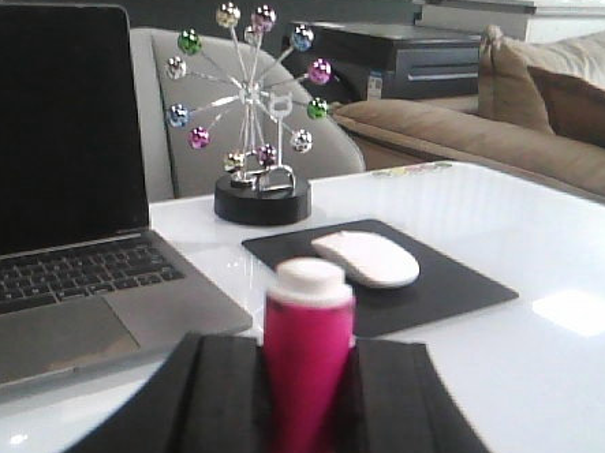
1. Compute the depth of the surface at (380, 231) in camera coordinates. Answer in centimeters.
68.0 centimeters
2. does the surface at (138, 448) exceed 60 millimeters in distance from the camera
Yes
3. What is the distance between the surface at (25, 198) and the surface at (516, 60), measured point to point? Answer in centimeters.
125.9 centimeters
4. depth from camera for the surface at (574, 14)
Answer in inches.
79.2 inches
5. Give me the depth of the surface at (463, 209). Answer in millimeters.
761 millimeters
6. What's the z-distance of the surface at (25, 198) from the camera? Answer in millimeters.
563 millimeters
